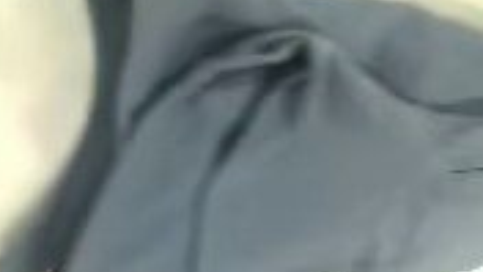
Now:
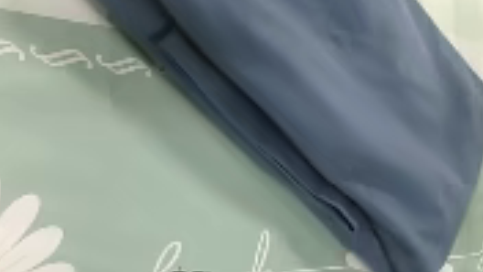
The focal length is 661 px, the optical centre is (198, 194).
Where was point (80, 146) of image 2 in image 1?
out of view
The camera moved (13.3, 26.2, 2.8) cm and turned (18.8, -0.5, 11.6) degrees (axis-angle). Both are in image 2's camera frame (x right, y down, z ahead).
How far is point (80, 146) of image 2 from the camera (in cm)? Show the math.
In image 1: out of view, so can't triangulate
Depth by eye ~ 32.4 cm
